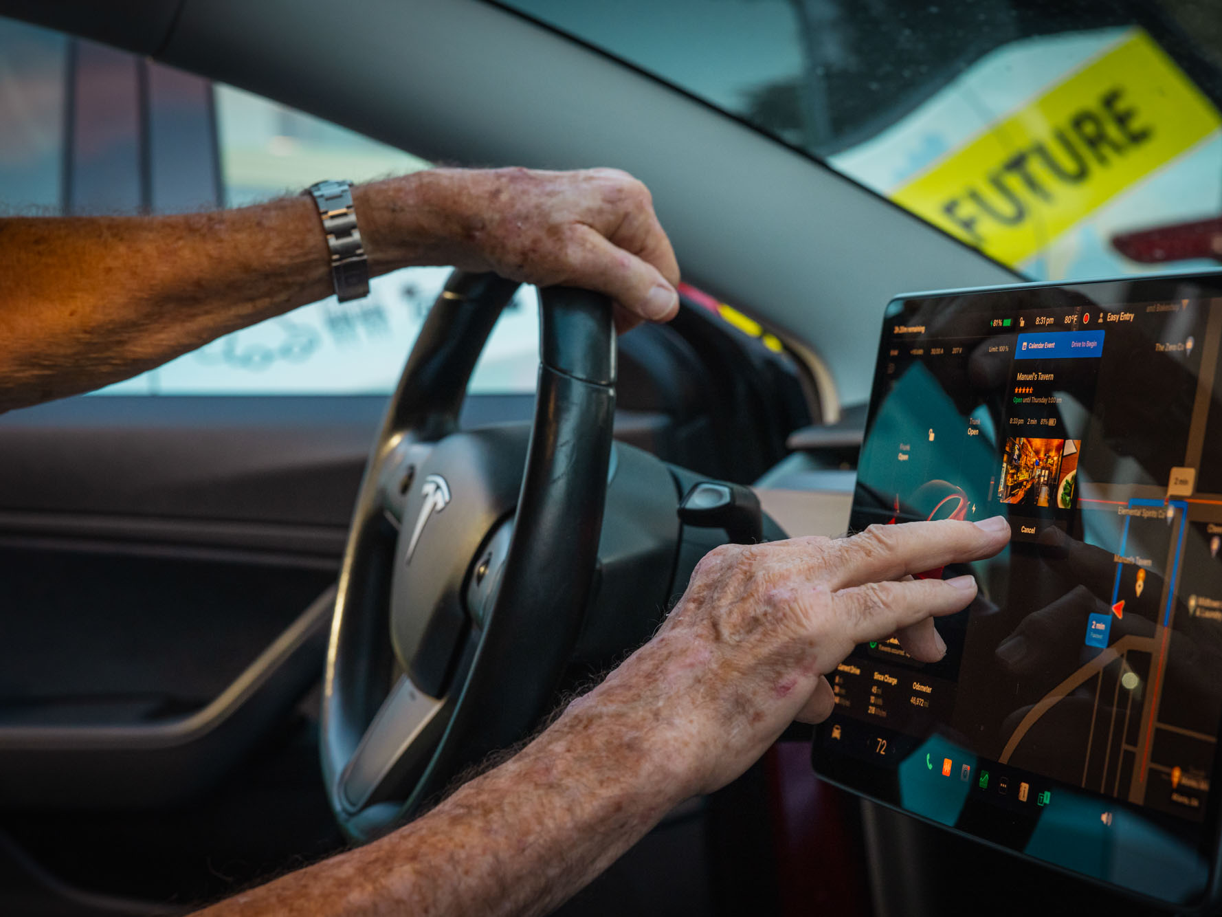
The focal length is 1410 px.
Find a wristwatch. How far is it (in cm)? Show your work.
Position in the image: (341, 238)
Edges: (328, 180), (354, 298)
Size in the image = √((354 - 328)² + (298 - 180)²) = 121 px
Real size ≈ 6.8 cm
Depth = focal length × real size / size in the image = 1410 × 6.8 / 121 = 79.2 cm
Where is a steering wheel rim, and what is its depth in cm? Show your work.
Position in the image: (481, 597)
Edges: (374, 836), (551, 287)
Size in the image = √((551 - 374)² + (836 - 287)²) = 577 px
Real size ≈ 30.9 cm
Depth = focal length × real size / size in the image = 1410 × 30.9 / 577 = 75.5 cm
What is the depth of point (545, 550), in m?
0.652
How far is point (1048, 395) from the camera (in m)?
0.603
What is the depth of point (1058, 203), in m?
1.095
